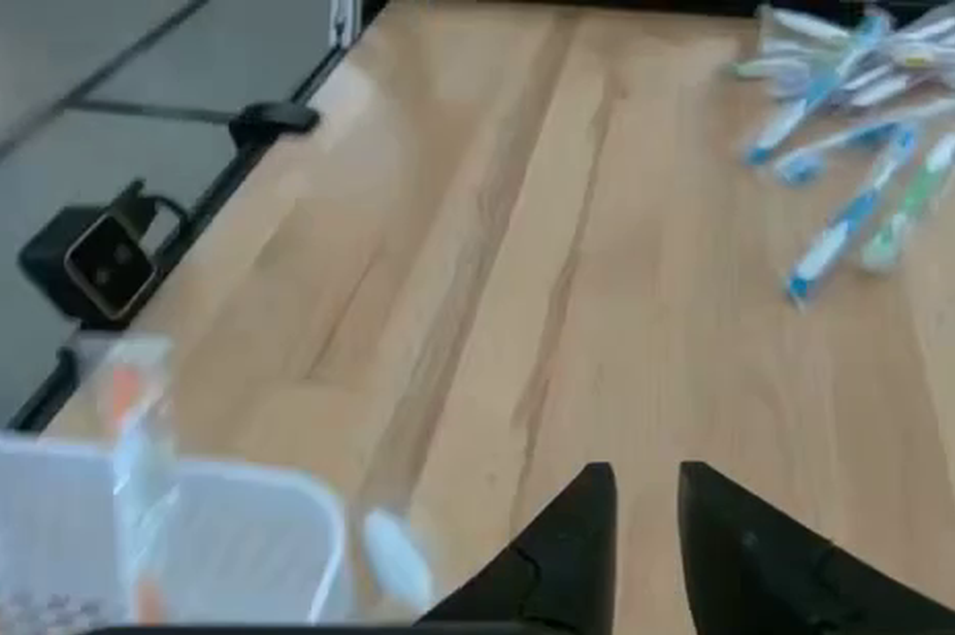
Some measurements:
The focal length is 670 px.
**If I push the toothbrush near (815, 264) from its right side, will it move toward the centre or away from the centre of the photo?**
toward the centre

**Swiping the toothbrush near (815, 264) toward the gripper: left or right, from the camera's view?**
left

